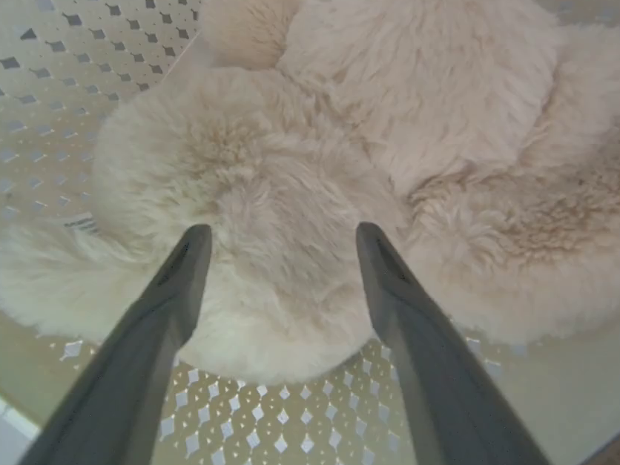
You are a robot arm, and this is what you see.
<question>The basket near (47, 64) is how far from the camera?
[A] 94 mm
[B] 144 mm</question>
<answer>B</answer>
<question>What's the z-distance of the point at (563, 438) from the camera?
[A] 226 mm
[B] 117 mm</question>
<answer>B</answer>
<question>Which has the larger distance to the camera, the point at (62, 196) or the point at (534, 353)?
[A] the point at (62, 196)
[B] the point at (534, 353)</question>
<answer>A</answer>
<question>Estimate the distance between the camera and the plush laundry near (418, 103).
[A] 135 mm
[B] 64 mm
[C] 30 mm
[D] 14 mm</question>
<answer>A</answer>
